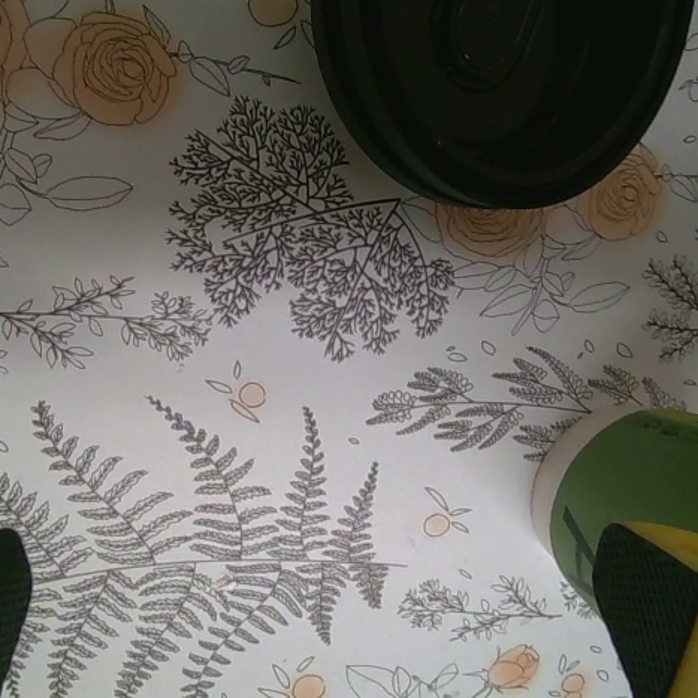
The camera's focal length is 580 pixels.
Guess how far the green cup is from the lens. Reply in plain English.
I'd estimate 14.6 centimeters.
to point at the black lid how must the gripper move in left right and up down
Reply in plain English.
Just 4.7 centimeters right and 6.4 centimeters up.
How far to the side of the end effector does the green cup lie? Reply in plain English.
Just about 9.2 centimeters right.
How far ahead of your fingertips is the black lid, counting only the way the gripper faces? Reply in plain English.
8.7 centimeters along the approach axis.
